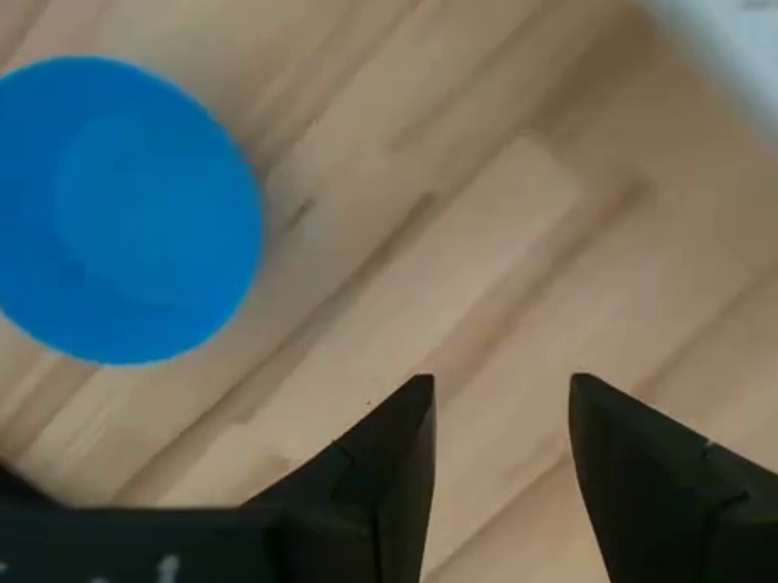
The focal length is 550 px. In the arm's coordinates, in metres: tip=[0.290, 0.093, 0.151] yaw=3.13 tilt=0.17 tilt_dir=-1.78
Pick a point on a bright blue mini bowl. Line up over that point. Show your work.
Bright blue mini bowl: at (102, 186)
Where the gripper would land: (467, 288)
Error right in the picture ≈ -0.168 m
Error up in the picture ≈ 0.050 m
Picture right, in the arm's axes = (cos(yaw), sin(yaw)) = (cos(3.13), sin(3.13)) = (-1.000, 0.012)
Picture up, in the arm's axes = (-sin(yaw), cos(yaw)) = (-0.012, -1.000)
Move = error right × picture right + error up × picture up = -0.168 × (-1.000, 0.012) + 0.050 × (-0.012, -1.000) = (0.167, -0.052) m
Goal = tip + move = (0.290, 0.093) + (0.167, -0.052) = (0.457, 0.041) m
Length of the move = √(0.167² + (-0.052)²) = 0.175 m
Lined up before the move (within 0.02 m)? 0.175 ≥ 0.02, so no
